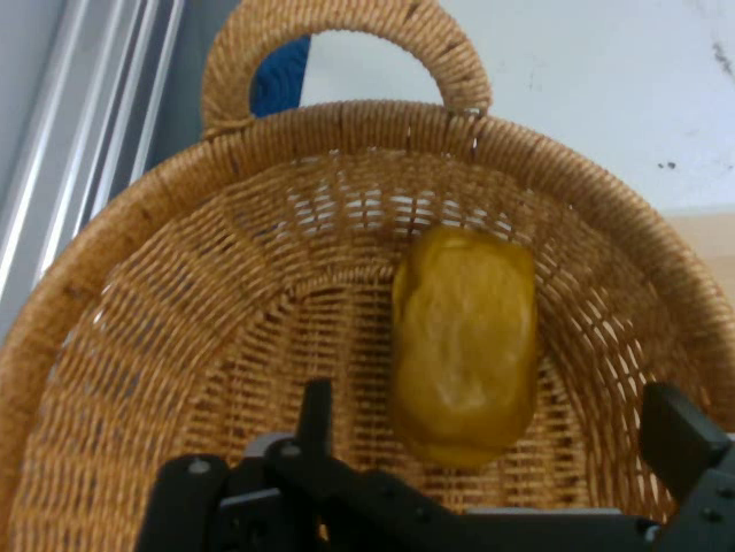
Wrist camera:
Depth reading at the yellow potato at (465, 338)?
About 246 mm
From where the camera sits, does the spot at pixel (445, 419) lie nearer than the basket at (149, 277)? (yes/no)
Yes
what depth is the spot at pixel (142, 138) at
About 505 mm
Tell me the distance from the camera to the spot at pixel (658, 396).
About 158 mm
Is the spot at pixel (153, 451) more distant from the camera than 200 mm? (yes/no)
Yes
